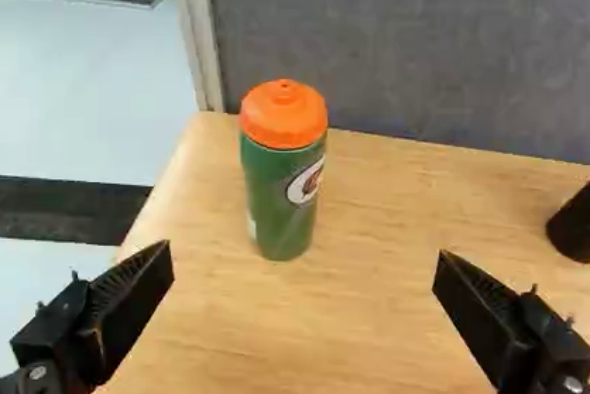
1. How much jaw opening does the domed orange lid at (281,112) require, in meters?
Just about 0.067 m.
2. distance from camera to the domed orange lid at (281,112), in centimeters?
It's roughly 25.3 cm from the lens.
